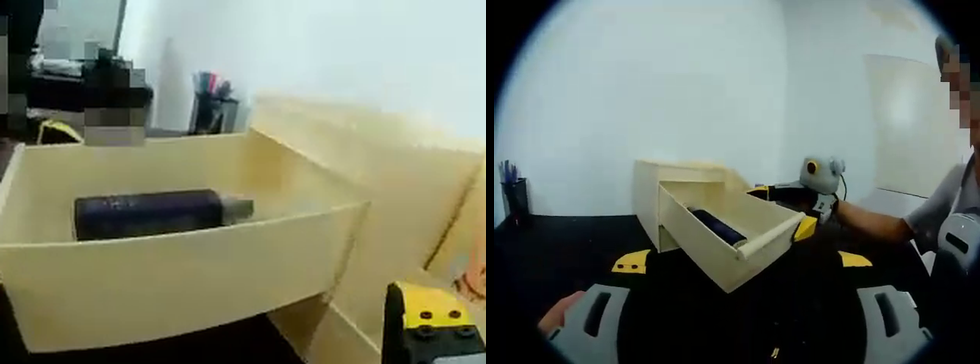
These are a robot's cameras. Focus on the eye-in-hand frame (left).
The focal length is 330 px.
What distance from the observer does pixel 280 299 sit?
0.512 feet

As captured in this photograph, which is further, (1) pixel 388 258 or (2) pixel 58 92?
(2) pixel 58 92

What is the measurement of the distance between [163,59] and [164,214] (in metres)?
1.156

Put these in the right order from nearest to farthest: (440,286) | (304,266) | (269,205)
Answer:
(304,266)
(440,286)
(269,205)

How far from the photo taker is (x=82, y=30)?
80.47 inches

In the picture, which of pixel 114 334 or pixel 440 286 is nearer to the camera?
pixel 114 334

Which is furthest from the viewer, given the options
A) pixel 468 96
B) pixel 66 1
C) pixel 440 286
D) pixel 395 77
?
pixel 66 1

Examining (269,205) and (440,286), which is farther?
(269,205)

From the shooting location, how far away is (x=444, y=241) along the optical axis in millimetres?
224

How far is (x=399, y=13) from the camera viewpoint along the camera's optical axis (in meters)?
0.343

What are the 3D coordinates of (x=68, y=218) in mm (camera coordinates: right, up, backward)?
(-116, -27, -199)

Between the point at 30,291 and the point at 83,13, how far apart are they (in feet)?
8.309

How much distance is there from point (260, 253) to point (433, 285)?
13.9 centimetres

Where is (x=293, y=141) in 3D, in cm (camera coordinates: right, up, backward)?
(3.3, 2.6, -21.1)

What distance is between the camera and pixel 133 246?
0.339ft

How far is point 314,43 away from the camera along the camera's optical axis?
0.483 metres

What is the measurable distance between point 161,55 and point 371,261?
1.236 meters

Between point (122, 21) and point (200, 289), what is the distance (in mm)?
2516

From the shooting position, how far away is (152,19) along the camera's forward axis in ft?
4.543

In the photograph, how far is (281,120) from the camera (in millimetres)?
221

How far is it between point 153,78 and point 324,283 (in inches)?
50.92

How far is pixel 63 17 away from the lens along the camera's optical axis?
1.941 metres

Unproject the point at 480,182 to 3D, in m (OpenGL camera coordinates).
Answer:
(0.187, -0.007, -0.211)
